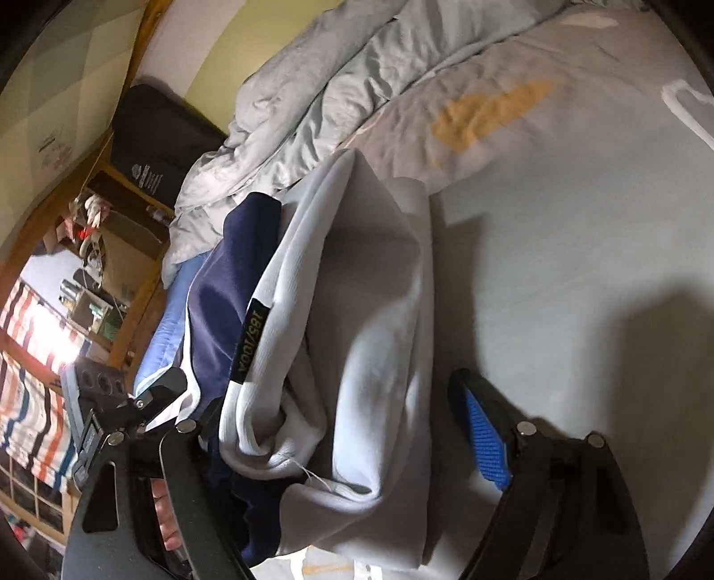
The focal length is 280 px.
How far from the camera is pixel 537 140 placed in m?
0.130

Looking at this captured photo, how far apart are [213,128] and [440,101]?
0.963 metres

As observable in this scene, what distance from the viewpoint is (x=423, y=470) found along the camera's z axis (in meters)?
0.091

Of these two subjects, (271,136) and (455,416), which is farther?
(271,136)

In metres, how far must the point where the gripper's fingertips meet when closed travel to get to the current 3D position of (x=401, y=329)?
0.041

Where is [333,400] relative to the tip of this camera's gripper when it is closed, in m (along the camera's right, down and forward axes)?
(-0.009, 0.000, -0.036)

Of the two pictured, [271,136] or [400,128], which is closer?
[400,128]

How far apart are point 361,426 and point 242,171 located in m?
0.667

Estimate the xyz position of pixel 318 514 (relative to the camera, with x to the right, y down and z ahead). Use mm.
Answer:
(-12, 69, 67)

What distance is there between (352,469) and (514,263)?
0.110 meters

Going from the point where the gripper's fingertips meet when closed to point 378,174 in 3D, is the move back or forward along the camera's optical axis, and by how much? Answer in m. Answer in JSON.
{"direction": "forward", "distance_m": 0.156}

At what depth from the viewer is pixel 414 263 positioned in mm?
119

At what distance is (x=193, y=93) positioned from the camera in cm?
69.4

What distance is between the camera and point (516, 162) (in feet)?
0.453

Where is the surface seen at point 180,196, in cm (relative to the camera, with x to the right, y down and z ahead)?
(-62.4, -35.8, 78.1)

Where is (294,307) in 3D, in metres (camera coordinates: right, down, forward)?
(-0.019, 0.003, 0.084)

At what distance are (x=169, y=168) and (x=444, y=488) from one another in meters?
1.334

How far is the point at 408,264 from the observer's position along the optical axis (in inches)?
4.66

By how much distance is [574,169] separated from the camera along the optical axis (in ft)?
0.329

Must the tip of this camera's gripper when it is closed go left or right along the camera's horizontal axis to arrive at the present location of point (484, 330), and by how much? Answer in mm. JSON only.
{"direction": "right", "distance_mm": 55}

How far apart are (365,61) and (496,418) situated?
1.753 feet

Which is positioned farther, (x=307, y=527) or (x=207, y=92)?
(x=207, y=92)

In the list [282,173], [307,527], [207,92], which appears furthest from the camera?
[207,92]

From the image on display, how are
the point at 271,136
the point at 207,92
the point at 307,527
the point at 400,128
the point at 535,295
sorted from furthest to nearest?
the point at 207,92, the point at 271,136, the point at 400,128, the point at 535,295, the point at 307,527

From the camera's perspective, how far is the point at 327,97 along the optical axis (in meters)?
0.429

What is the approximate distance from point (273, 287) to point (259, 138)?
1.872 feet

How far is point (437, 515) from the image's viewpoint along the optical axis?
0.265 feet
